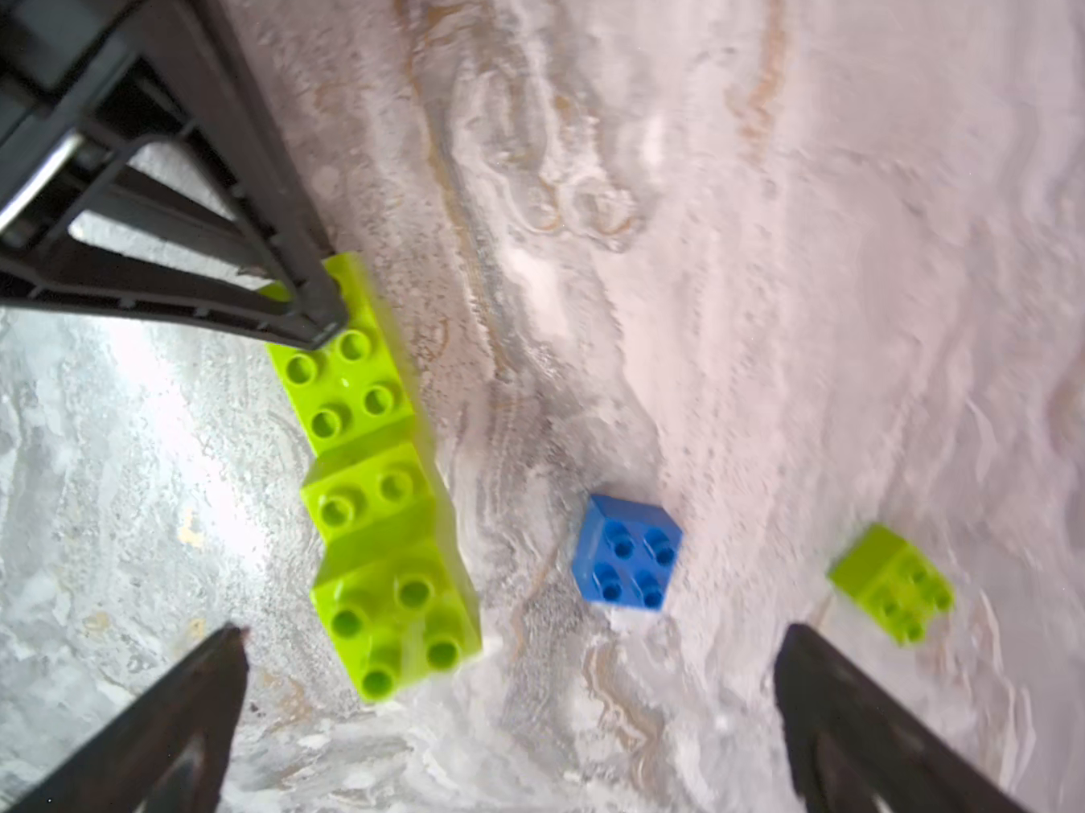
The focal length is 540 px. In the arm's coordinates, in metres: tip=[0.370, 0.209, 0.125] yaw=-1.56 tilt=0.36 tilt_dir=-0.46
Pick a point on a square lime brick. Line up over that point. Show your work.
Square lime brick: pixel (397, 605)
Going straight down, the gripper lands at: (455, 445)
Offset right in the picture: about -0.019 m
Offset up in the picture: about -0.009 m
Picture right, in the arm's axes = (cos(yaw), sin(yaw)) = (cos(-1.56), sin(-1.56)) = (0.011, -1.000)
Picture up, in the arm's axes = (-sin(yaw), cos(yaw)) = (1.000, 0.011)
Move = offset right * picture right + offset up * picture up = -0.019 * (0.011, -1.000) + (-0.009) * (1.000, 0.011) = (-0.009, 0.019) m
Target = tip + move = (0.370, 0.209) + (-0.009, 0.019) = (0.361, 0.228) m
Length of the move = sqrt((-0.009)^2 + 0.019^2) = 0.021 m
Lined up to begin with (within 0.02 m)? 0.021 >= 0.02, so no
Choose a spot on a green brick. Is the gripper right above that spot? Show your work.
Green brick: pixel (885, 572)
Going straight down, the gripper lands at: (455, 445)
Offset right in the picture: about 0.169 m
Offset up in the picture: about -0.049 m
Picture right, in the arm's axes = (cos(yaw), sin(yaw)) = (cos(-1.56), sin(-1.56)) = (0.011, -1.000)
Picture up, in the arm's axes = (-sin(yaw), cos(yaw)) = (1.000, 0.011)
Move = offset right * picture right + offset up * picture up = 0.169 * (0.011, -1.000) + (-0.049) * (1.000, 0.011) = (-0.047, -0.170) m
Target = tip + move = (0.370, 0.209) + (-0.047, -0.170) = (0.323, 0.039) m
Length of the move = sqrt((-0.047)^2 + (-0.170)^2) = 0.176 m
Lined up (within 0.02 m)? 0.176 >= 0.02, so no
